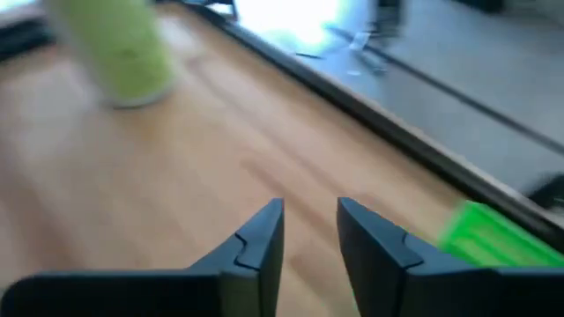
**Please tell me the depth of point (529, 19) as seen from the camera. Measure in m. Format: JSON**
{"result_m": 2.082}

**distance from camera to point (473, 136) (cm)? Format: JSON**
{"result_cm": 143.3}

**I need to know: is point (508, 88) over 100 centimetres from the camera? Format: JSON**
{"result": true}

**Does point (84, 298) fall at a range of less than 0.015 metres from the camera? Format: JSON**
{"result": false}

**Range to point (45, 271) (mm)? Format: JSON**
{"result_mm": 253}

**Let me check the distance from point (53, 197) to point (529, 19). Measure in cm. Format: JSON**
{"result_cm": 290.6}

